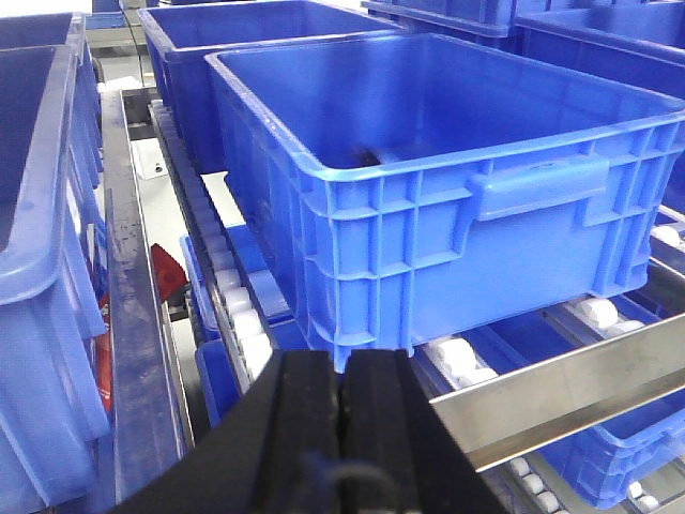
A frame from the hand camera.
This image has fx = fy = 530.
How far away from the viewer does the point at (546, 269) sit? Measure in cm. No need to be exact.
Around 43 cm.
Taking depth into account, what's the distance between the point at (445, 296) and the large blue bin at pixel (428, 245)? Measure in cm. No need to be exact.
Around 5 cm.
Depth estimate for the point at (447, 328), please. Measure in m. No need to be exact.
Around 0.42 m.
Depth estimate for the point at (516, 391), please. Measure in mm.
Around 382 mm.
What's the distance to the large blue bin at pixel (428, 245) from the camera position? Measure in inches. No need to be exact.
Around 15 in.
